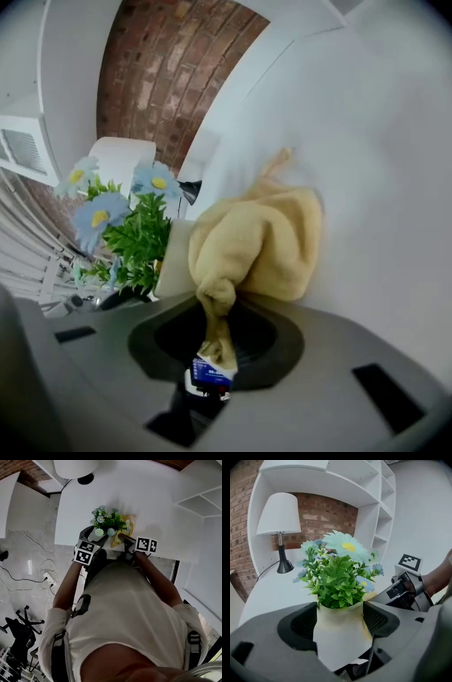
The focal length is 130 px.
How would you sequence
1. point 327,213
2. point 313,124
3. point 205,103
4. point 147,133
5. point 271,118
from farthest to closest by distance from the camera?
1. point 147,133
2. point 205,103
3. point 271,118
4. point 313,124
5. point 327,213

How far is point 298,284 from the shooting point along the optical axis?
0.336 feet

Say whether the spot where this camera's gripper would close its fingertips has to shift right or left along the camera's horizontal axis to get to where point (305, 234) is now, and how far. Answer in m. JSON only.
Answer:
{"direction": "right", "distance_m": 0.084}

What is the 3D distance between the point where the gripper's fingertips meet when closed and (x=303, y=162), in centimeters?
14.1

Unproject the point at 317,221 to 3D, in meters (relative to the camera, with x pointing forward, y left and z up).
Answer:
(0.106, -0.080, 0.004)

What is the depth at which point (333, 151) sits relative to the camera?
84mm

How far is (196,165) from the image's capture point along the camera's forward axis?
53.8 cm

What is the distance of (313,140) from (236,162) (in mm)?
161

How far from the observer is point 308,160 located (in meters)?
0.10

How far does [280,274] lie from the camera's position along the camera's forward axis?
0.350 feet

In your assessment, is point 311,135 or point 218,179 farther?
point 218,179

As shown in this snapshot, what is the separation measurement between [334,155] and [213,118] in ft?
1.48

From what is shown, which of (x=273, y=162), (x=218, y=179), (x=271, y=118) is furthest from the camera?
(x=218, y=179)

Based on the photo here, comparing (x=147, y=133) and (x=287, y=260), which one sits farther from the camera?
(x=147, y=133)

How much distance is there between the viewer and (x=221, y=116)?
14.85 inches

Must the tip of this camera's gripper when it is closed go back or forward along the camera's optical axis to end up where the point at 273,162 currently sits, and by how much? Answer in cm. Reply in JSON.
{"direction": "forward", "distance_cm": 4.1}

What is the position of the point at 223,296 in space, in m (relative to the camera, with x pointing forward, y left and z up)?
(0.091, 0.002, -0.051)

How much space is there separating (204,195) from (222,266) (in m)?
0.29

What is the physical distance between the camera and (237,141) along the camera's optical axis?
0.27 meters

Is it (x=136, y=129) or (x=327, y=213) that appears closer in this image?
(x=327, y=213)

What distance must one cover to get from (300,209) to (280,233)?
3.1 centimetres

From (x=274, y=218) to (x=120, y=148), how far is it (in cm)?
42.8

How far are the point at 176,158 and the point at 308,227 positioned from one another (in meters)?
0.66

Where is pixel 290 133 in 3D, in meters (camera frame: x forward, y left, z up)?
(0.130, -0.077, 0.108)

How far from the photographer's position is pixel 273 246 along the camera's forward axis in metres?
0.11

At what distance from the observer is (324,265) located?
0.245 feet

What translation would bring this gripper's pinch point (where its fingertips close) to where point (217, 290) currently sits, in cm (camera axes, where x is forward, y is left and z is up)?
(-1.4, -0.9, 0.5)
